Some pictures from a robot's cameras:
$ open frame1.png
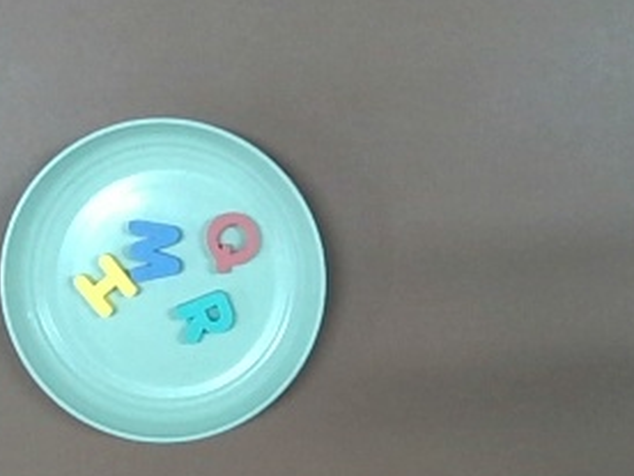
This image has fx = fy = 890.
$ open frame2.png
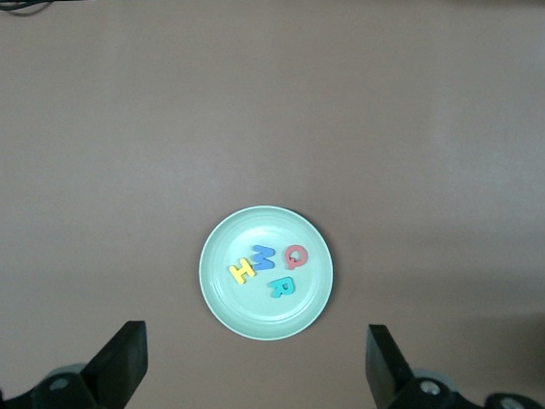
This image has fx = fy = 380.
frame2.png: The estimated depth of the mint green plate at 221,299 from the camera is 57.5 centimeters.
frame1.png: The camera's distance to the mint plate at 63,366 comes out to 54.8 centimeters.
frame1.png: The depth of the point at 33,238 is 53.8 centimeters.
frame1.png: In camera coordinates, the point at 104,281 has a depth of 54.9 centimeters.
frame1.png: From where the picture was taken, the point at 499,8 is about 57.3 centimeters away.
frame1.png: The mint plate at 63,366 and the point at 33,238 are 8.3 centimeters apart.
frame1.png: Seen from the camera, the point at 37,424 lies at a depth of 56.1 centimeters.
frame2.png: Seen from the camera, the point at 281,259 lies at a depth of 57.0 centimeters.
